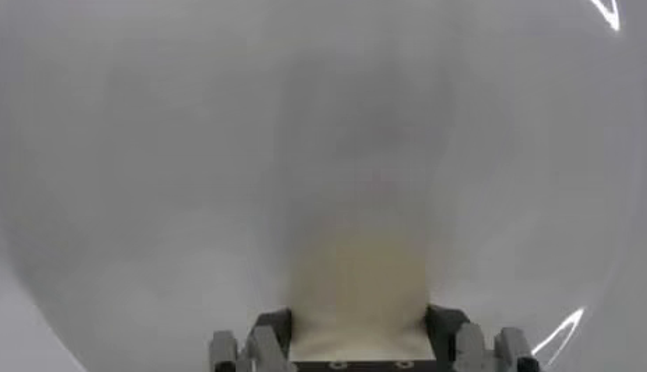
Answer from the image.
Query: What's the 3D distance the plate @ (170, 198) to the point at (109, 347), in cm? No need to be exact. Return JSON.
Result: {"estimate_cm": 7}
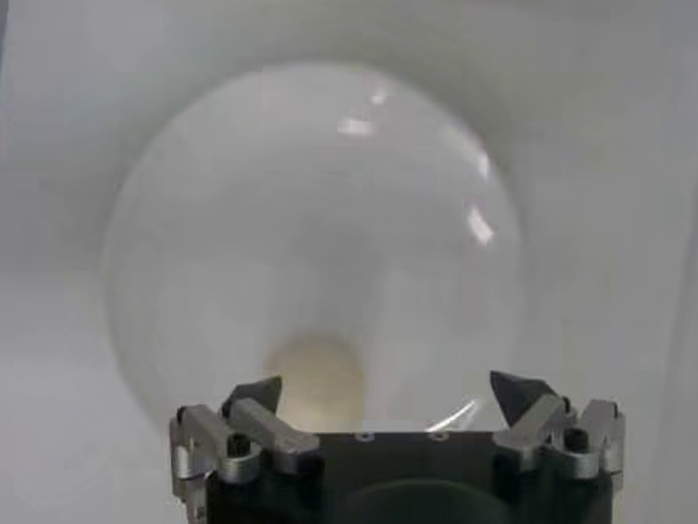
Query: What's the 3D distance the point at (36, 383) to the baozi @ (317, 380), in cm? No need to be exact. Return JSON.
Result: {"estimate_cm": 19}
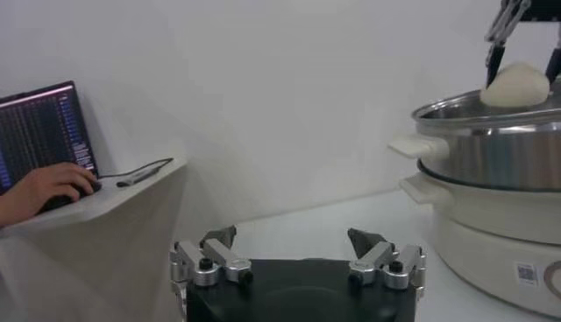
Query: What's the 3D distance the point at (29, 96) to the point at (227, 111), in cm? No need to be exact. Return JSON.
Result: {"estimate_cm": 52}
